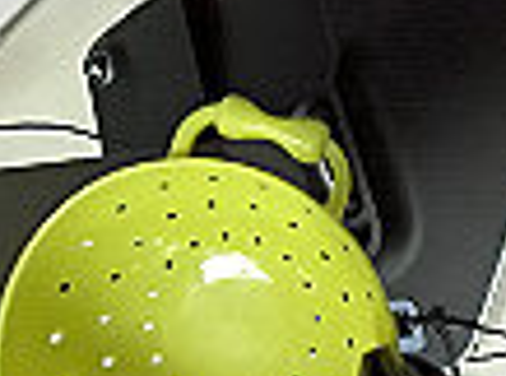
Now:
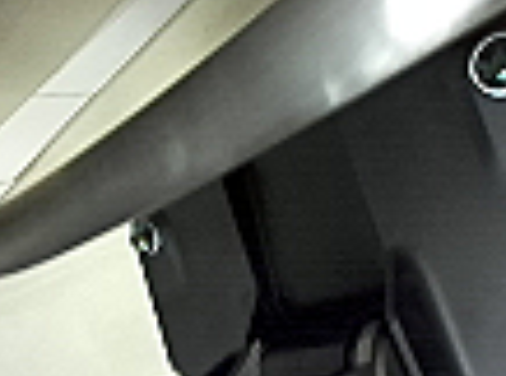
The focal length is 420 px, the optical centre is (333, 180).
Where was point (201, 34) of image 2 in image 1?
out of view
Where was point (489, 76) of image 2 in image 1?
out of view
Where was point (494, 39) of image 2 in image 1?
out of view
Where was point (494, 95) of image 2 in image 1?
out of view
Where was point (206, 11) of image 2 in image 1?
out of view
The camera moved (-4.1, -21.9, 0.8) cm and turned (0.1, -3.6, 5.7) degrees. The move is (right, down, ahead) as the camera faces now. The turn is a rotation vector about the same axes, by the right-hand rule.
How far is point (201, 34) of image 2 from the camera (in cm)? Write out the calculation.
Match in image 1: out of view, so can't triangulate
Estimated depth ~ 83.8 cm
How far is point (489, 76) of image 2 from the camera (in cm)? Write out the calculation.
Match in image 1: out of view, so can't triangulate
Estimated depth ~ 36.3 cm
